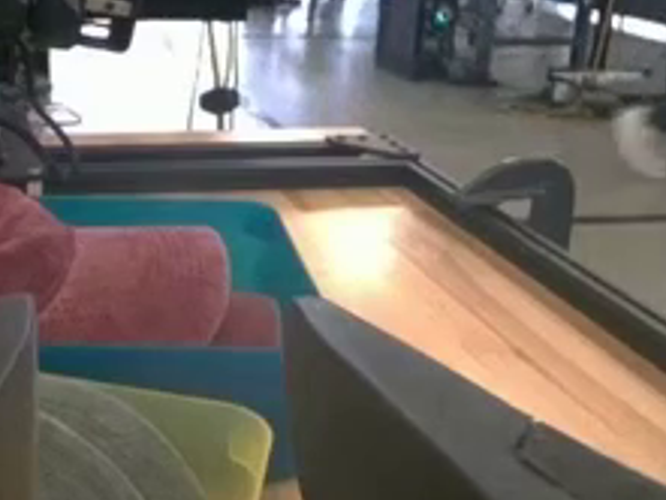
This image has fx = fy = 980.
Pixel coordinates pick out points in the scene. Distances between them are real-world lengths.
Next, the distance between the spot at column 441, row 64 and the spot at column 601, row 287. No need to be exact. Use a full sentence. -> The direct distance between the spot at column 441, row 64 and the spot at column 601, row 287 works out to 164 inches.
Which has more distance from the camera: the spot at column 568, row 140 or the spot at column 399, row 230? Use a full sentence. -> From the camera's viewpoint, the farther of the spot at column 399, row 230 and the spot at column 568, row 140 is the spot at column 568, row 140.
Camera-to-spot at column 441, row 64 range? No need to be exact. Use a full sentence. -> The camera sees the spot at column 441, row 64 at a depth of 185 inches.
Depth estimate for the spot at column 601, row 287, please. No need to be exact. Use a full sentence. -> The spot at column 601, row 287 lies at roughly 25 inches from the camera.
distance camera the spot at column 82, row 338
No need to be exact. Use a full sentence. -> The spot at column 82, row 338 has a depth from the camera of 16 inches.
